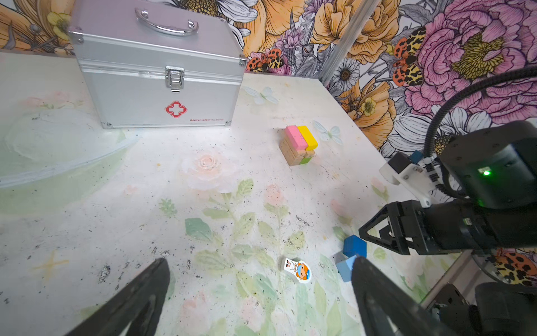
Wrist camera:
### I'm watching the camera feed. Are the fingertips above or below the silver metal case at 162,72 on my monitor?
In the image, the fingertips are below the silver metal case at 162,72.

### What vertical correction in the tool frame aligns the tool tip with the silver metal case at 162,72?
The gripper should go 71 mm up.

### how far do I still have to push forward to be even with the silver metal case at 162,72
Around 284 mm to go.

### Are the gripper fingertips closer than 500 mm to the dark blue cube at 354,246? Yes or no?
yes

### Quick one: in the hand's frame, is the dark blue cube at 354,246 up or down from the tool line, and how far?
Move the gripper 205 mm down.

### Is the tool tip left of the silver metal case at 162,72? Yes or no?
no

